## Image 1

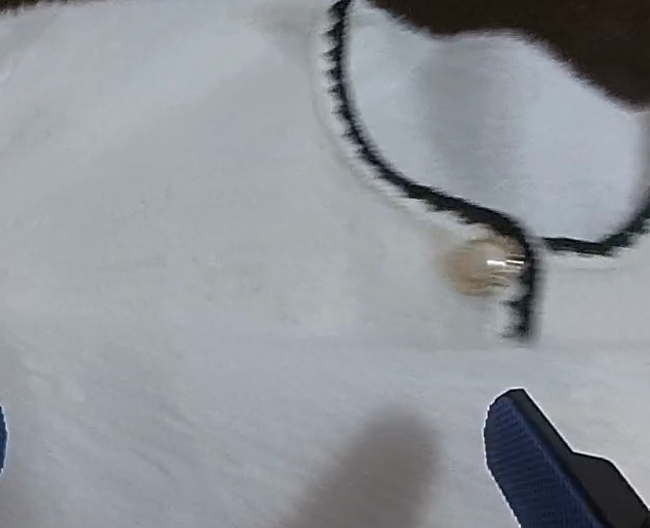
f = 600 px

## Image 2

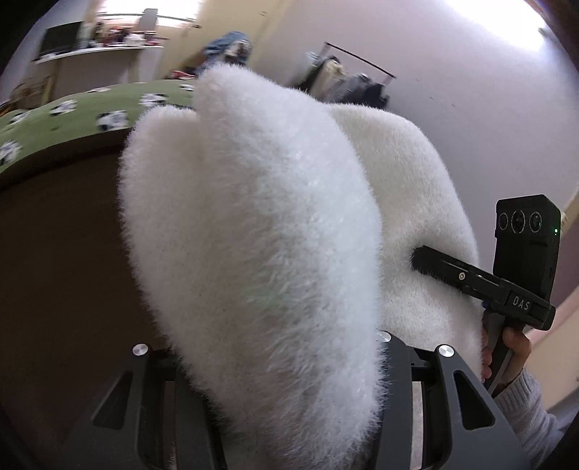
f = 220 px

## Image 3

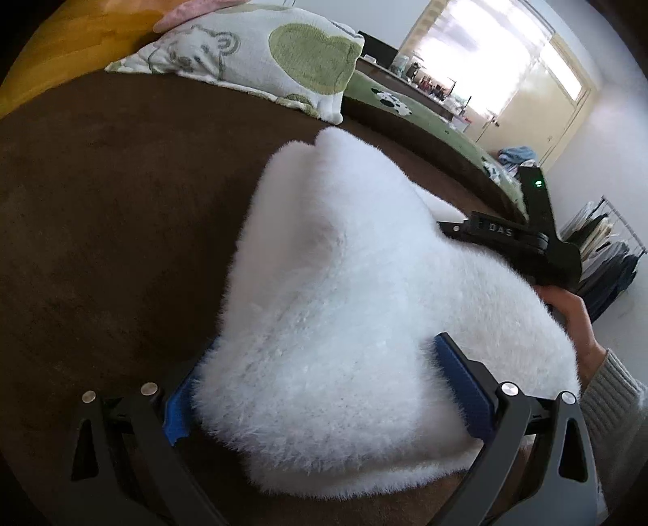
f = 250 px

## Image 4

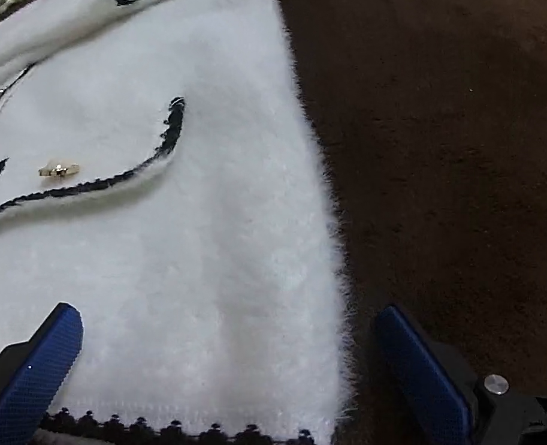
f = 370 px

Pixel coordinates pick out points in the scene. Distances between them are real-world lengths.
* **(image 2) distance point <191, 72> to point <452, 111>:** 2.02 meters
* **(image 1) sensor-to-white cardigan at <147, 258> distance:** 0.17 meters
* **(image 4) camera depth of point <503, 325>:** 0.10 meters
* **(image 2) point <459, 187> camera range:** 1.21 meters
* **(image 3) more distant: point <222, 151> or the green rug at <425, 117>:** The green rug at <425, 117>
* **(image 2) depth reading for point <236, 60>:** 1.36 meters
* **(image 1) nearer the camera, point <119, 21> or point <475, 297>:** Point <475, 297>
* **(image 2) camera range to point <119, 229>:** 0.38 meters
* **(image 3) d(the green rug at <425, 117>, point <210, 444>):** 0.80 meters
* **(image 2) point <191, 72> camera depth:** 1.31 meters
